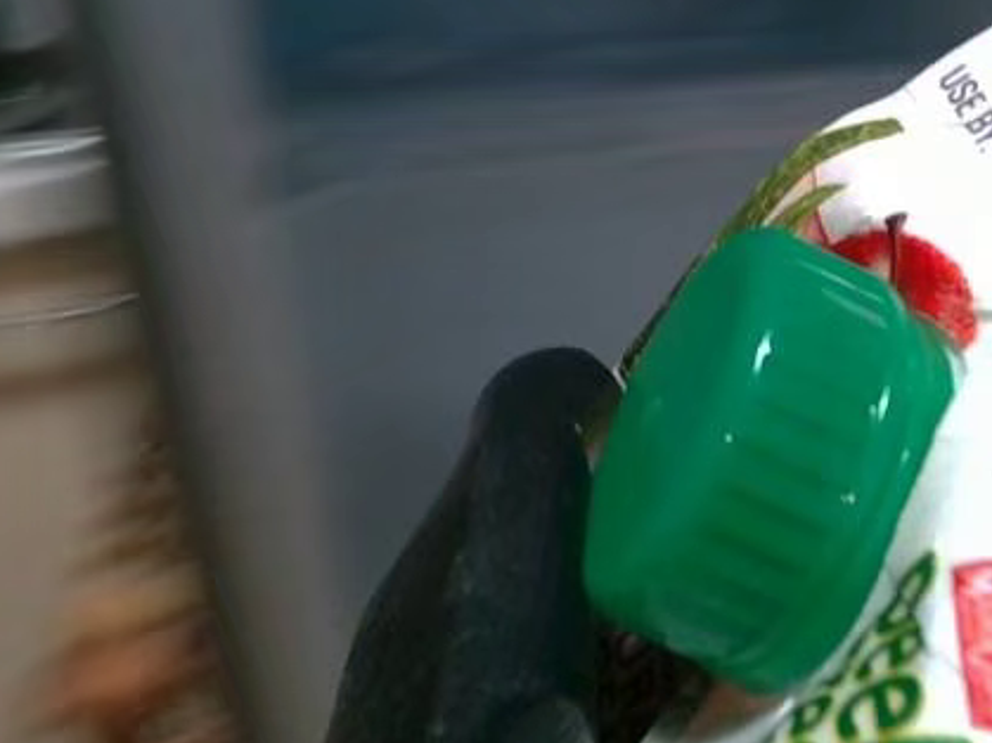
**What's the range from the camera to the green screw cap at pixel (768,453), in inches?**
2.3 inches.

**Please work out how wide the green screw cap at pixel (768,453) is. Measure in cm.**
2.0 centimeters.

